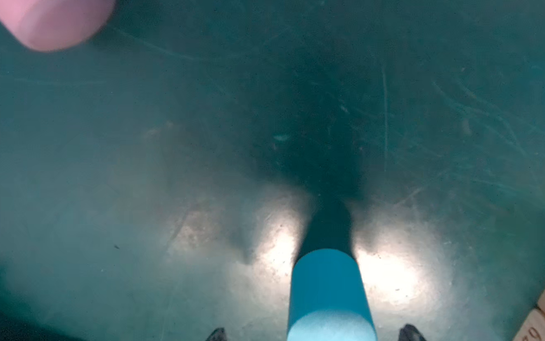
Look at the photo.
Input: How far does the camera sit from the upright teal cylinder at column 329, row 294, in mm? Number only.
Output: 90
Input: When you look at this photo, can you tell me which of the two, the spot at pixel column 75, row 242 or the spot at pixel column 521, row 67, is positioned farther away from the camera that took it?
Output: spot at pixel column 75, row 242
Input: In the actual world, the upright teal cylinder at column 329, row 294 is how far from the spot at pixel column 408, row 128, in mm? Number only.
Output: 59
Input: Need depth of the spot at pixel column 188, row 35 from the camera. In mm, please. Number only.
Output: 94
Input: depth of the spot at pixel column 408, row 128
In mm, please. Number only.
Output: 92
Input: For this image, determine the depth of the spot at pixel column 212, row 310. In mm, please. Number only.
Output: 127
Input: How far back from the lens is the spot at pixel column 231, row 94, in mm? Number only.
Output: 97
